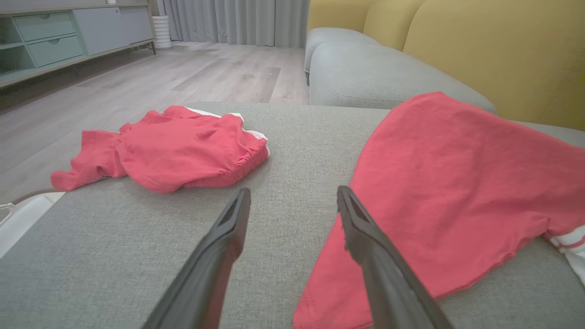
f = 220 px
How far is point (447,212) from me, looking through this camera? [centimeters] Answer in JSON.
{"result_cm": 22.3}
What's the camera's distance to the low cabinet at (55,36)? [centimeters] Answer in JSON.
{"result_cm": 143.0}
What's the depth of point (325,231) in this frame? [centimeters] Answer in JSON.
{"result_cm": 21.4}
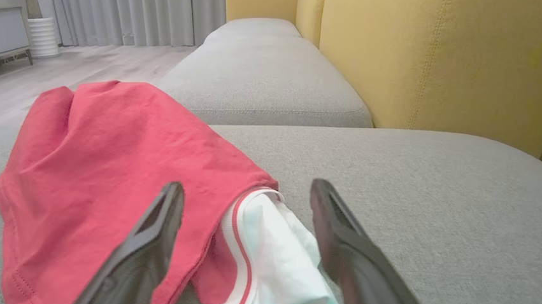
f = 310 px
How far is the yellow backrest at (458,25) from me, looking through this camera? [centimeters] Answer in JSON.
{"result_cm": 56.3}
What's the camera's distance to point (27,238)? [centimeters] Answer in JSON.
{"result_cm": 21.2}
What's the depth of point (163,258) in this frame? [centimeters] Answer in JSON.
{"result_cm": 8.2}
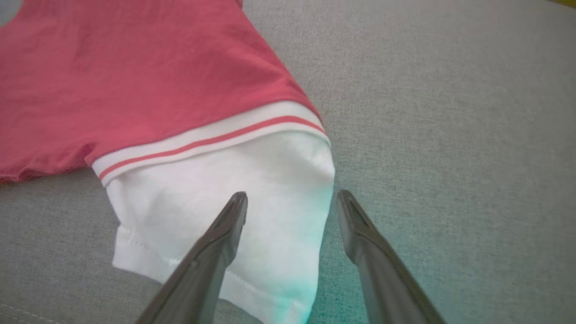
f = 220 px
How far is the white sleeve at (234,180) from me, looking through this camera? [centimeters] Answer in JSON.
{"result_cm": 13.1}
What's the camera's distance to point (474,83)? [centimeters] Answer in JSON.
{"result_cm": 17.0}
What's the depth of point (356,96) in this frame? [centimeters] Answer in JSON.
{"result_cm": 16.4}
